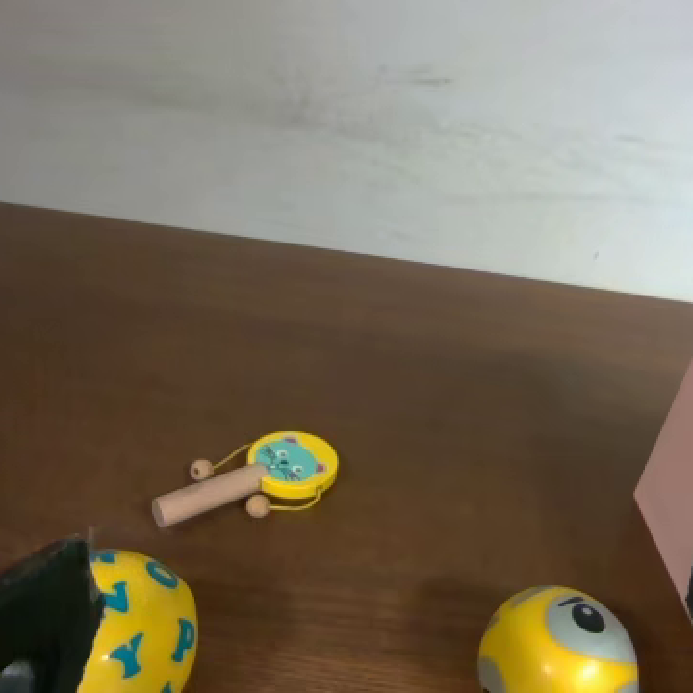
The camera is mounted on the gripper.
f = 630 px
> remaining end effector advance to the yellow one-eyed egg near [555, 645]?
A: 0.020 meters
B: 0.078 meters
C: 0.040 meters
B: 0.078 meters
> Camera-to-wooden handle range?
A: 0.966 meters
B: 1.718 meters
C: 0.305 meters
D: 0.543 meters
C: 0.305 meters
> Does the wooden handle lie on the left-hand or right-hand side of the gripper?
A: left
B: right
A: left
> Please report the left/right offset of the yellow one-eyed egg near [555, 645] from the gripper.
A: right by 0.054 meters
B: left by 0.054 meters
A: right by 0.054 meters
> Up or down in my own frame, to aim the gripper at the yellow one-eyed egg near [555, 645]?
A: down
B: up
A: down
